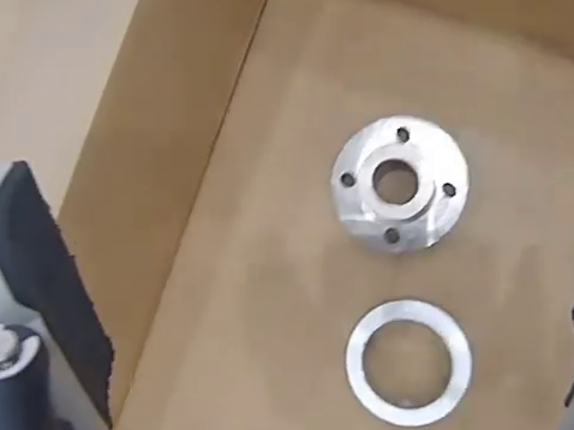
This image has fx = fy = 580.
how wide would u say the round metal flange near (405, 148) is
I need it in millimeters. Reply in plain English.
Measured across, the round metal flange near (405, 148) comes to 55 mm.

